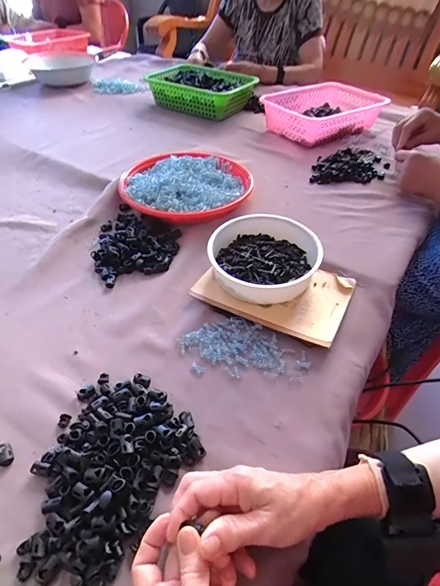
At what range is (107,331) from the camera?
0.47m

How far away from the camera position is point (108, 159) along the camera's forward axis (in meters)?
0.84

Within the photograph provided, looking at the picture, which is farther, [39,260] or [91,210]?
[91,210]

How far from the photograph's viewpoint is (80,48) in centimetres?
147.3

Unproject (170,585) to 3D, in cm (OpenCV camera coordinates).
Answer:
(-3.7, 21.8, 26.3)

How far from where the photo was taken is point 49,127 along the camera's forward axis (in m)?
0.94

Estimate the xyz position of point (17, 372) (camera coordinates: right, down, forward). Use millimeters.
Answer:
(-244, 96, 424)

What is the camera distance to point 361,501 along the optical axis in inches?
11.21

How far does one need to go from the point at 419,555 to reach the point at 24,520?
0.34 m

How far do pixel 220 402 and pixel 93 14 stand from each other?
199.9cm

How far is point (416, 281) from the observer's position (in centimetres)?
73.3

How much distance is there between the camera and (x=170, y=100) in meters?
1.02

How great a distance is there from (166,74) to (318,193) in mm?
679

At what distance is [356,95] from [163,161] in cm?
66.8

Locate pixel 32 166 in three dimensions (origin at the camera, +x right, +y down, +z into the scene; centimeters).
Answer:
(-41.9, -28.2, 78.7)

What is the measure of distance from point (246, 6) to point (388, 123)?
2.185 ft

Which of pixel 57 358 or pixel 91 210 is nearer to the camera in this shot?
pixel 57 358

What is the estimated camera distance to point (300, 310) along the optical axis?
495 millimetres

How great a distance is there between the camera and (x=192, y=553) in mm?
258

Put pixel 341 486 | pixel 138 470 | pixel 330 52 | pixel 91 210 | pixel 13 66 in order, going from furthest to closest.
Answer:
pixel 330 52, pixel 13 66, pixel 91 210, pixel 138 470, pixel 341 486

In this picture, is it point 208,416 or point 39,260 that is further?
point 39,260

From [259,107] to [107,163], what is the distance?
0.51 m

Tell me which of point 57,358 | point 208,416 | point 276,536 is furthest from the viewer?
point 57,358
